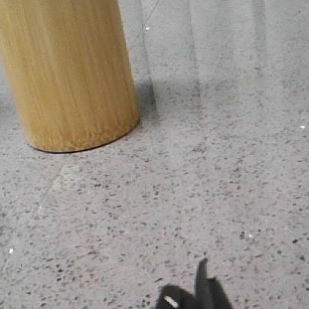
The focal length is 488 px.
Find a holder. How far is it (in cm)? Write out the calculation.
Position in the image: (58, 50)
Opposite edges: (1, 60), (125, 36)
Size in pixels = √((125 − 1)² + (60 − 36)²) = 126 px
Actual size ≈ 7.7 cm
Depth = focal length × actual size / size in pixels = 488 × 7.7 / 126 = 29.8 cm
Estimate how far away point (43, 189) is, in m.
0.28
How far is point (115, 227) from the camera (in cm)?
24.3
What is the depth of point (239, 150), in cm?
29.1
